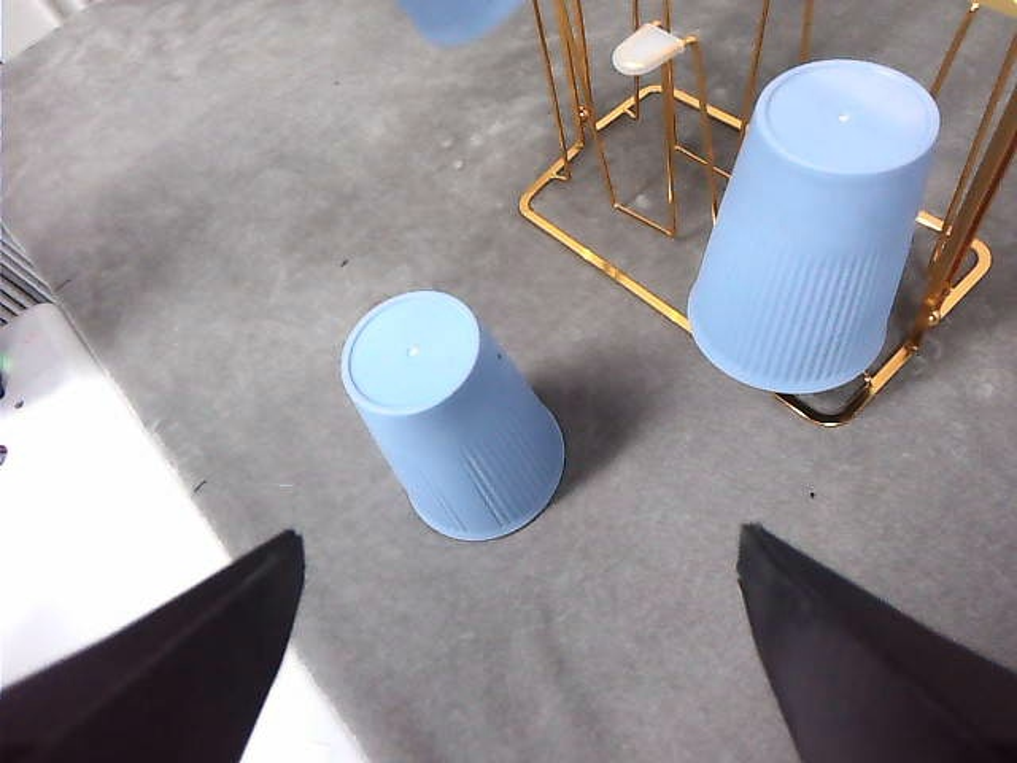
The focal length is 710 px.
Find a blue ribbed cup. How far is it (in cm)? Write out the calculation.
Position in the image: (811, 242)
Edge pixels: (768, 388), (855, 61)
Apparent size = √((855 − 768)² + (388 − 61)²) = 338 px
Real size ≈ 11.2 cm
Depth = focal length × real size ÷ apparent size = 710 × 11.2 ÷ 338 = 23.5 cm
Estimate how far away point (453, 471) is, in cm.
28.8
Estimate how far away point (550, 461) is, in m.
0.330
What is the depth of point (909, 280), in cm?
35.5
